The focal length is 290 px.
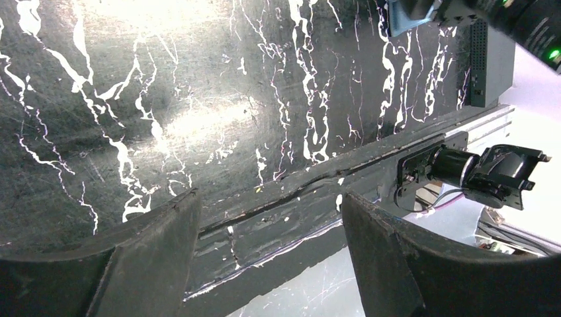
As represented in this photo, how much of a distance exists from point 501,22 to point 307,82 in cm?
17.7

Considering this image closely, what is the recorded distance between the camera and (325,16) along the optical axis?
12.34 inches

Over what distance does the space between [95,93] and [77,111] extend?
1.9 cm

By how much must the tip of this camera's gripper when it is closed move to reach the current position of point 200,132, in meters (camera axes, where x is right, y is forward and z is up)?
(-0.069, 0.125, 0.045)

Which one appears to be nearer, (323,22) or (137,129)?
(137,129)

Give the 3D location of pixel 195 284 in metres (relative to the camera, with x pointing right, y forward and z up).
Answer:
(-0.089, 0.319, -0.139)

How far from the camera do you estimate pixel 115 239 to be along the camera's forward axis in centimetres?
8.2

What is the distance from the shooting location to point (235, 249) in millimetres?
337

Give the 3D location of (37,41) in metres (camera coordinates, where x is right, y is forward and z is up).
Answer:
(-0.164, 0.195, 0.083)

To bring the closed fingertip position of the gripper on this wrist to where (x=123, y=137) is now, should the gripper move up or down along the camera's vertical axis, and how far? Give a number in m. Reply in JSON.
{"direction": "up", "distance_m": 0.037}

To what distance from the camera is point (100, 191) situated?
0.793ft

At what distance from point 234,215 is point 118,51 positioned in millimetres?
195

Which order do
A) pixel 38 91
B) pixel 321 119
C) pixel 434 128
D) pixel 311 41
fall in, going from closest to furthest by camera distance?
1. pixel 38 91
2. pixel 311 41
3. pixel 321 119
4. pixel 434 128

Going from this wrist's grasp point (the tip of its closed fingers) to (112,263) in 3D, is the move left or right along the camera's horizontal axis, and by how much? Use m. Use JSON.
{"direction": "left", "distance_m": 0.037}

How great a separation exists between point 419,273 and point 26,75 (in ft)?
0.853

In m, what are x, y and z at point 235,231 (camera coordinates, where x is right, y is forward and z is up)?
(-0.046, 0.330, -0.081)

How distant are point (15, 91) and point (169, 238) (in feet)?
0.608

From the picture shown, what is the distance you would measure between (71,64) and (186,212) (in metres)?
0.168

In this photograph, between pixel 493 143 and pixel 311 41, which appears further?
pixel 493 143

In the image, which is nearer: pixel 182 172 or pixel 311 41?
pixel 182 172

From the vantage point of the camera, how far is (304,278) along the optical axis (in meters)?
0.411

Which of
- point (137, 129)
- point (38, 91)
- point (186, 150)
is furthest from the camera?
point (186, 150)

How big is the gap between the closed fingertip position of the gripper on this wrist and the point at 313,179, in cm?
23.1

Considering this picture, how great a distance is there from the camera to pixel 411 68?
1.361 ft

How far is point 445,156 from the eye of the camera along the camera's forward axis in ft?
1.564

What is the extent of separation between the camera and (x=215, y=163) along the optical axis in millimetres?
292

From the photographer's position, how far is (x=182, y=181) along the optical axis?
0.913 feet
